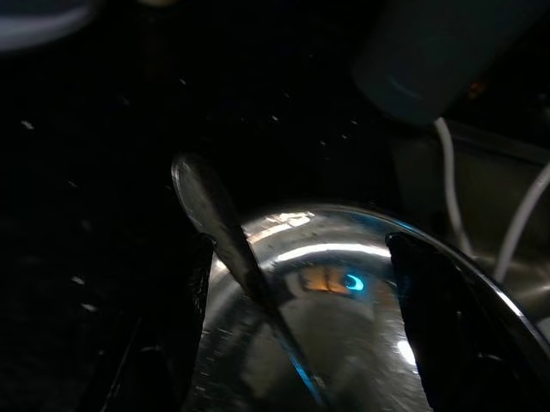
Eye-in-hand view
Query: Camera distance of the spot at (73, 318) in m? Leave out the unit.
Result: 0.172
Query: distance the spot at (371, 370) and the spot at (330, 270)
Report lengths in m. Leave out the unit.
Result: 0.048
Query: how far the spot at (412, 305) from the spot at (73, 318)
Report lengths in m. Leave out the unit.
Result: 0.163
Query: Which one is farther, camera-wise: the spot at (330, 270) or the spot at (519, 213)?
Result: spot at (519, 213)
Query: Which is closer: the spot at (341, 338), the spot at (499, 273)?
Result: spot at (341, 338)
